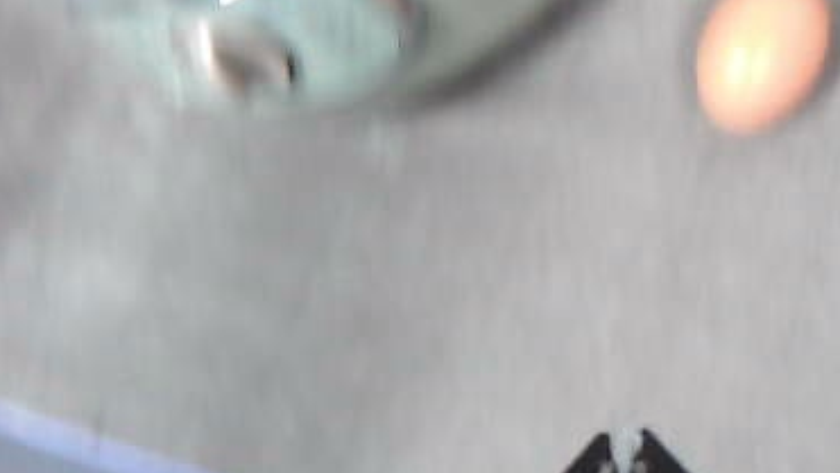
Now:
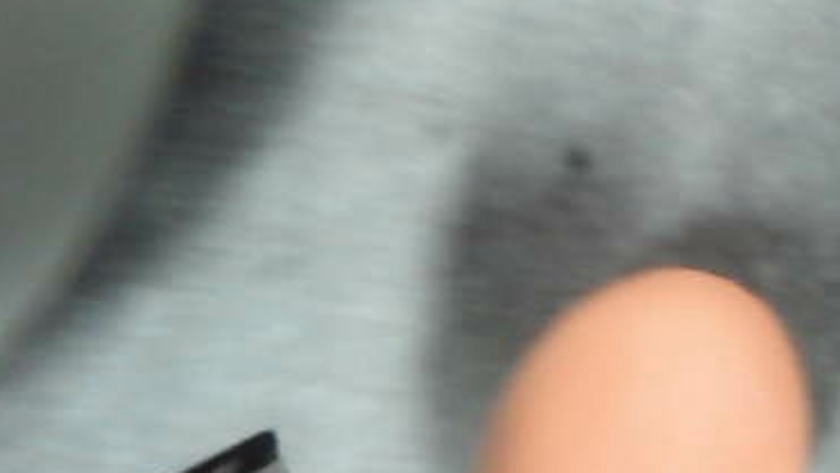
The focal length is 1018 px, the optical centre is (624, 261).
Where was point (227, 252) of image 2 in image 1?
[603, 8]
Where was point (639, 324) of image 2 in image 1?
out of view
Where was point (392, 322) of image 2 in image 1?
[667, 30]
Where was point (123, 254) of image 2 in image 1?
[562, 11]
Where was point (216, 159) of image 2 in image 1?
out of view
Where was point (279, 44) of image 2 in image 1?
out of view
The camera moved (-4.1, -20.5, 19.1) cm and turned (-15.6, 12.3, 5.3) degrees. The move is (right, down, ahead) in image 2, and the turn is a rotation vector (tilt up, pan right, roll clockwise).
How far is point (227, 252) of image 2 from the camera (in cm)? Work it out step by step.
Same point in image 1: (603, 8)
Lens distortion: small
Corrected for the turn = (603, 8) rotated by (15.6, -12.3, -5.3) degrees = (321, -317)
Parallax in y = -317 − 252 = -569 px
Pixels from centre = -317 − 261 = -578 px
Depth = (focal length × move down − pixels from centre × move ahead) / parallax = (1018 × (-20.5) − (-578) × 19.1) / (-569) = (-20869 − (-11039.8)) / (-569) = -9829.2 / (-569) = 17.3 cm
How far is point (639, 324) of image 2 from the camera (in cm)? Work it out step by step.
Same point in image 1: out of view, so can't triangulate
Estimated depth ≈ 13.5 cm
